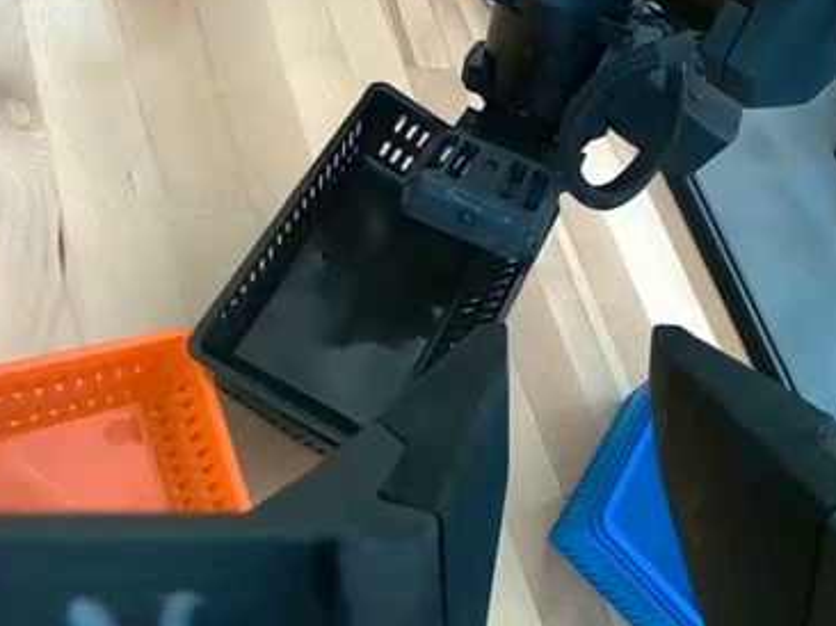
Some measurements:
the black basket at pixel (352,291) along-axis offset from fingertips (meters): 0.268
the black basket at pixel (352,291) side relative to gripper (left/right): left
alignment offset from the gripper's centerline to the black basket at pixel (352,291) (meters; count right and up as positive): (-0.098, -0.112)
